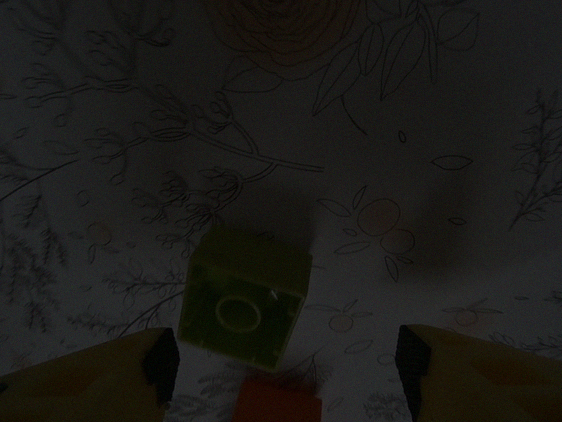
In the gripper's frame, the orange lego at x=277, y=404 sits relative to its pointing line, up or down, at 4.8 cm down.
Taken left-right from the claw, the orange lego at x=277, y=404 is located 0.4 cm left.
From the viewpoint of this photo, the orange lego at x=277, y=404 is 12.7 cm away.
